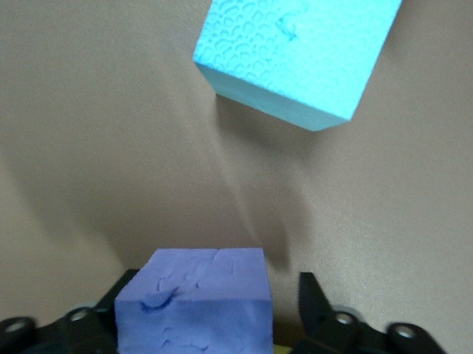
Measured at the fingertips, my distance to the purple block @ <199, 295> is 2 inches.
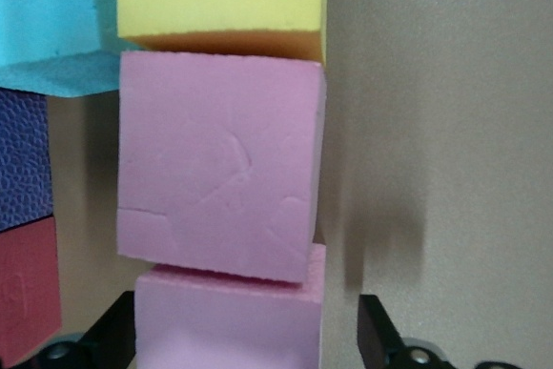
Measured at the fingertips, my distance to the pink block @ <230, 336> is 2 inches.
